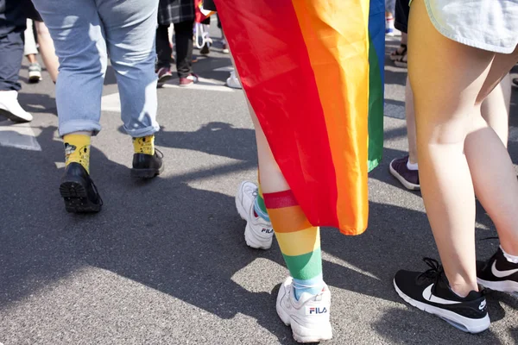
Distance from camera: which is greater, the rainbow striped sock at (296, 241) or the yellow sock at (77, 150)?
yellow sock
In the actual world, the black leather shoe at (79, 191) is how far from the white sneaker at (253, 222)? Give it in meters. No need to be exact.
0.6
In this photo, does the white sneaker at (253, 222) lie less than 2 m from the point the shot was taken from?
No
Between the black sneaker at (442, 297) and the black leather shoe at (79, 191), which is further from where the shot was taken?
black leather shoe
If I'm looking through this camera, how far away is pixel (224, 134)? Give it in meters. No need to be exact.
3.5
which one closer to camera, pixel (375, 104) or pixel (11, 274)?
pixel (375, 104)
